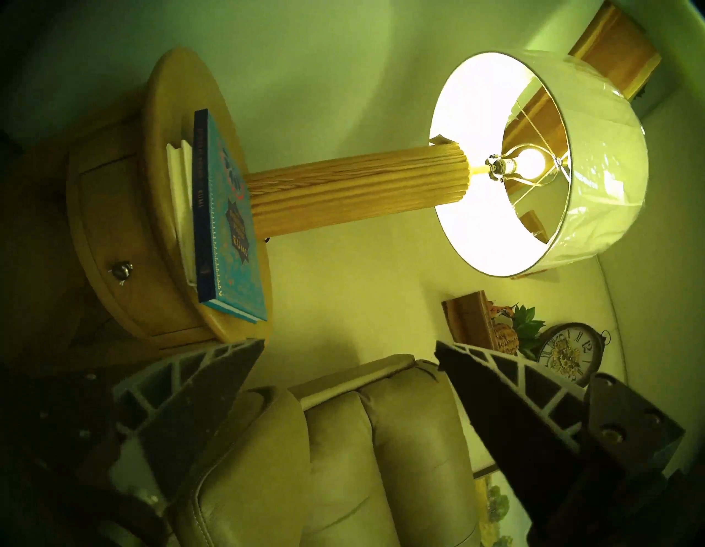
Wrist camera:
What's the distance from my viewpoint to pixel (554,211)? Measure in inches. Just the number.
59.7

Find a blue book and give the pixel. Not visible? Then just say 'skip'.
(228,229)

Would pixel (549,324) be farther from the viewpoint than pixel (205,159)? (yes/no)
Yes.

